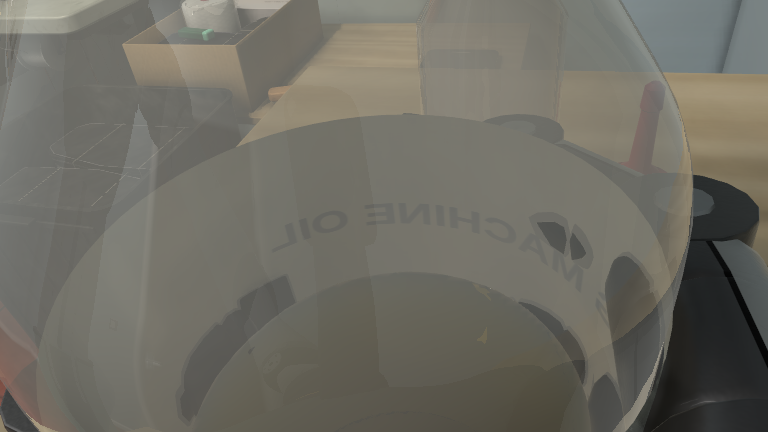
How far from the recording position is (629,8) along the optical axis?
1451mm

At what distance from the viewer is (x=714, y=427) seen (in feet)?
0.153

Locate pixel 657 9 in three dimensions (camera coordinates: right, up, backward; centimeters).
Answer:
(68.9, 52.0, -143.5)

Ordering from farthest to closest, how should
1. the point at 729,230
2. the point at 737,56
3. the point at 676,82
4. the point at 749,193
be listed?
the point at 737,56
the point at 676,82
the point at 749,193
the point at 729,230

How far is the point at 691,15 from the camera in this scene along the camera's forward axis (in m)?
1.423

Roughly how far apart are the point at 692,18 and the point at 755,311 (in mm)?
1634

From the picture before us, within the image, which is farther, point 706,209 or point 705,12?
point 705,12

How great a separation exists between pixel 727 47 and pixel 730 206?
1.657 meters

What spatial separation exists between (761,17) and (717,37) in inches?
8.37

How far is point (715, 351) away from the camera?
0.172 ft

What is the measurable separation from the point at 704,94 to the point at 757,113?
0.033 m

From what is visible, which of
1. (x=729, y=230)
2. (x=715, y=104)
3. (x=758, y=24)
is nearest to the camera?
(x=729, y=230)

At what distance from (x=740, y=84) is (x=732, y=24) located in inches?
50.88

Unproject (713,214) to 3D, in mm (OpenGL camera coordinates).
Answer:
(42, 0, -72)

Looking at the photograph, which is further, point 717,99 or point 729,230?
point 717,99

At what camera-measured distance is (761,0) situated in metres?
1.237

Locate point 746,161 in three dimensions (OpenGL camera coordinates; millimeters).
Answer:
(186, 28, -292)

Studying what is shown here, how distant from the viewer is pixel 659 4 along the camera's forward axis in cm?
142.7

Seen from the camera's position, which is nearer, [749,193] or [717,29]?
[749,193]

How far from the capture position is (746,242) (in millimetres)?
70

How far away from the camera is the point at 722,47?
1.448m

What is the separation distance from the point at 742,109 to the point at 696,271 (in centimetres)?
33.0

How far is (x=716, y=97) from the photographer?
13.67 inches
